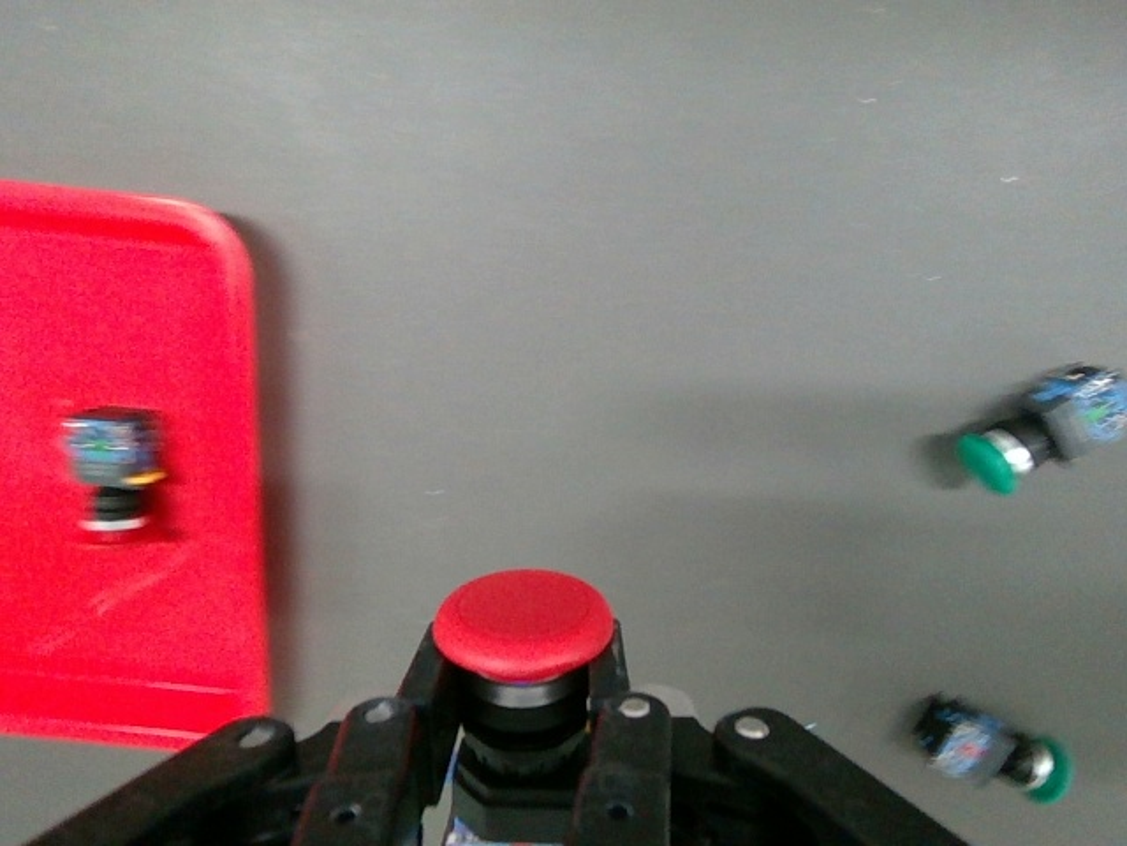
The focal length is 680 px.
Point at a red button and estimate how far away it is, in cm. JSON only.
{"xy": [525, 626], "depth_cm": 13.8}
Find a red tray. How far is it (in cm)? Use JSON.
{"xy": [192, 316], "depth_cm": 37.1}
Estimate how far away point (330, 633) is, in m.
0.428
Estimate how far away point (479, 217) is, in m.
0.354
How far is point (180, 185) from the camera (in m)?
0.355
